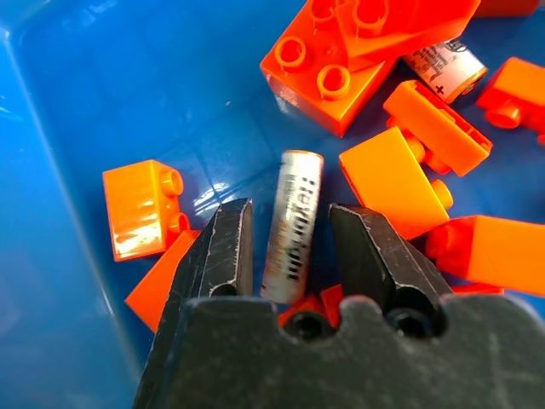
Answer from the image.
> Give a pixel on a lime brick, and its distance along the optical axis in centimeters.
No lime brick in this image
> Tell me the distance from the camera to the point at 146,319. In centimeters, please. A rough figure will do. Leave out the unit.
10
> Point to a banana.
Not found
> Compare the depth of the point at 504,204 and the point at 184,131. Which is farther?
point at 184,131
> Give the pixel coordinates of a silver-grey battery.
294,226
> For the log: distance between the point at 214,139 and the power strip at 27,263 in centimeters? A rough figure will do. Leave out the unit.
Not in view
